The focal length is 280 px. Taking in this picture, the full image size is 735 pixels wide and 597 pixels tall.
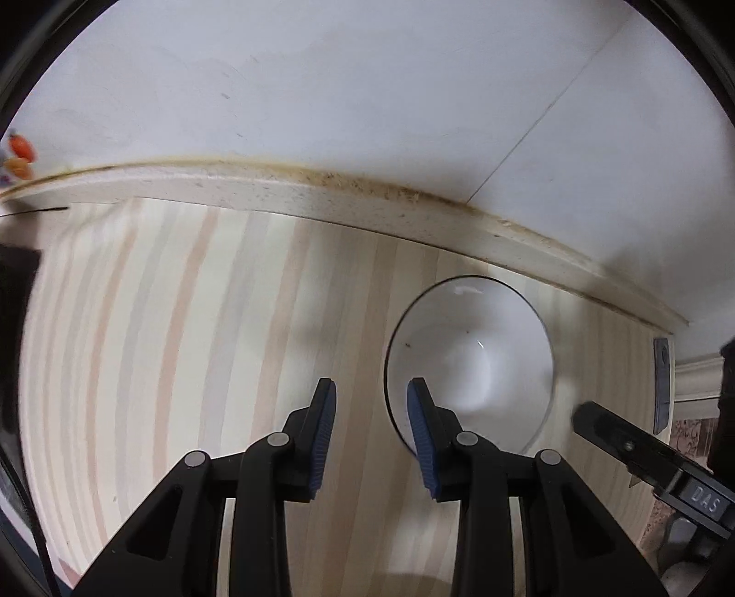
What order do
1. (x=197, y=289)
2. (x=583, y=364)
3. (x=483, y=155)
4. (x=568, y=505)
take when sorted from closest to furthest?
(x=568, y=505)
(x=483, y=155)
(x=197, y=289)
(x=583, y=364)

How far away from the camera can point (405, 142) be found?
0.155 m

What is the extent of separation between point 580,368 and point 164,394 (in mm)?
374

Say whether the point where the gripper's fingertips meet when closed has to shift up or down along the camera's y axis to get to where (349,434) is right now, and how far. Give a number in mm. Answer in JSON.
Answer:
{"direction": "down", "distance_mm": 49}

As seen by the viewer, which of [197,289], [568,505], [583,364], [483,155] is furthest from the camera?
[583,364]

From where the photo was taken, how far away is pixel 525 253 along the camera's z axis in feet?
0.709

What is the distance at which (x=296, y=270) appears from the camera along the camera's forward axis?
19.4 centimetres

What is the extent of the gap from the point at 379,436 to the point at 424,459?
0.352 feet

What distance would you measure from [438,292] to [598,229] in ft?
0.597

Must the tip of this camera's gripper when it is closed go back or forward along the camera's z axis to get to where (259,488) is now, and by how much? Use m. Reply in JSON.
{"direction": "back", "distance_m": 0.074}

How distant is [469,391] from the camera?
0.584 ft

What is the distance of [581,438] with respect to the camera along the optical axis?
0.211 m

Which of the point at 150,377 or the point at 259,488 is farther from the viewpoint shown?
the point at 150,377

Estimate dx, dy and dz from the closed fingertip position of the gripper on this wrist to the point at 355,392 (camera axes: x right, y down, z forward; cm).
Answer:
(-0.9, 2.0, 5.5)

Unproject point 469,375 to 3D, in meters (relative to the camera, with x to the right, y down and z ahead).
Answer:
(0.069, 0.043, 0.180)

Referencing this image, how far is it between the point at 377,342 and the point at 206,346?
12.2 cm

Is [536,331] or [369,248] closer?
[536,331]

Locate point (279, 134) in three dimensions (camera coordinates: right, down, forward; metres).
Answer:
(-0.061, -0.121, 0.156)

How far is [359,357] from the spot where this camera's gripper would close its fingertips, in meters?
0.060

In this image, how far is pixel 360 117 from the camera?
13.9 centimetres

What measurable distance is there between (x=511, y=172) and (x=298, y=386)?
207 mm

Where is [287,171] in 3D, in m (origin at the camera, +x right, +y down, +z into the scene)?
(-0.057, -0.099, 0.174)

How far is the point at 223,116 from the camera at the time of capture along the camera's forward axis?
5.32 inches

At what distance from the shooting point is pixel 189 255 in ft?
0.593

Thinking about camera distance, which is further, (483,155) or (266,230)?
(266,230)

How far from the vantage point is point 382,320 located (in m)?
0.198

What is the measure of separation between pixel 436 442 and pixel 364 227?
0.170 meters
